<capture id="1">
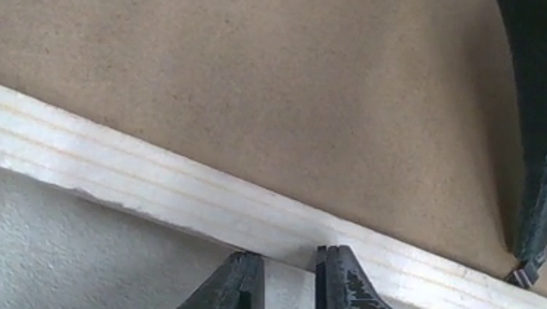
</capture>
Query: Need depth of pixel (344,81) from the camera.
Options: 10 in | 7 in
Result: 7 in
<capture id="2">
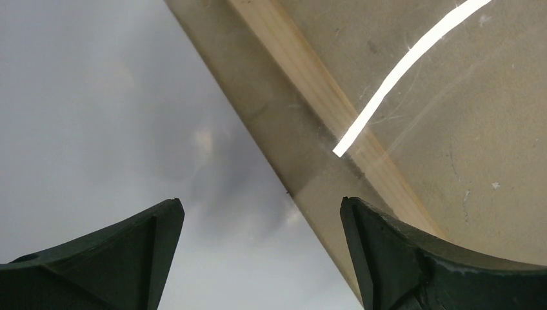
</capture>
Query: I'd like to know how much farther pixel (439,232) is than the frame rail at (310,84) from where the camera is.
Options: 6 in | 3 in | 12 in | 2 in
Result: 2 in
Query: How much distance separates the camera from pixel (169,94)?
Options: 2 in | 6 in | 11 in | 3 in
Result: 6 in
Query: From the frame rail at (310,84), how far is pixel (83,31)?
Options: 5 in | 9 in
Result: 5 in
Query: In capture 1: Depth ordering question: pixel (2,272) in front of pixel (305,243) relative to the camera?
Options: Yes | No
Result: Yes
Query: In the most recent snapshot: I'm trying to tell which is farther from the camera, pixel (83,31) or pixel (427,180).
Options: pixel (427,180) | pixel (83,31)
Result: pixel (427,180)
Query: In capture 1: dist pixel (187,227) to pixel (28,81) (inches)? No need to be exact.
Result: 2 in
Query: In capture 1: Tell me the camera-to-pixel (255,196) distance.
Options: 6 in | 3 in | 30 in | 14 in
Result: 6 in
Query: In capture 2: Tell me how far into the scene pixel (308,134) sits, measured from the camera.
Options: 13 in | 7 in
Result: 7 in
